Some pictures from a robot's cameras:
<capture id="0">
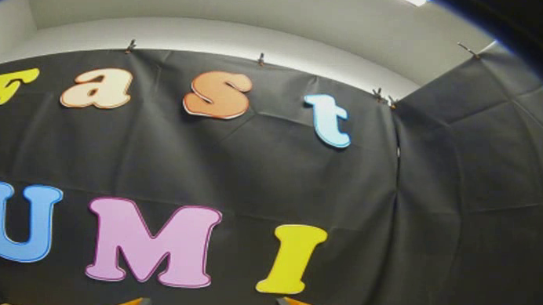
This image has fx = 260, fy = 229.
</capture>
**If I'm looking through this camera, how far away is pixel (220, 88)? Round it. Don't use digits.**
seventy-nine centimetres

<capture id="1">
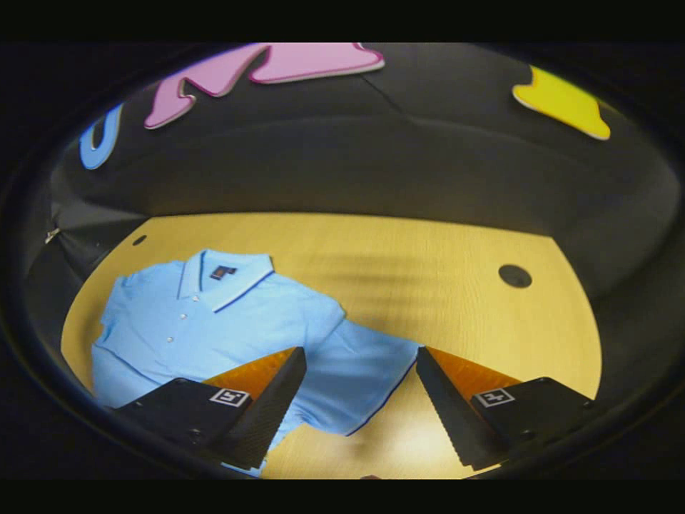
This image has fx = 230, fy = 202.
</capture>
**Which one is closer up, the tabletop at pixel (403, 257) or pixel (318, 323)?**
pixel (318, 323)

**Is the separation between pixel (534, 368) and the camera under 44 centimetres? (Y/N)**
Y

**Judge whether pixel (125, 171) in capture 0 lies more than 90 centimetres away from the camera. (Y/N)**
N

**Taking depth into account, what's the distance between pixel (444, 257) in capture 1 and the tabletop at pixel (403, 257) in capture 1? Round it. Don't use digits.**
seven centimetres

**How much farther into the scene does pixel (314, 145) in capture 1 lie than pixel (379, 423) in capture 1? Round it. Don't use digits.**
fourteen centimetres

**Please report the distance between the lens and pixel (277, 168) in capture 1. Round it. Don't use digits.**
thirty-seven centimetres

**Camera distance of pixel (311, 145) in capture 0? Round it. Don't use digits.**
eighty-three centimetres

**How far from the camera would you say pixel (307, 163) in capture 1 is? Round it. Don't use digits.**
thirty-five centimetres

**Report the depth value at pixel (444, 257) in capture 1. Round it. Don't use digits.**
thirty-five centimetres

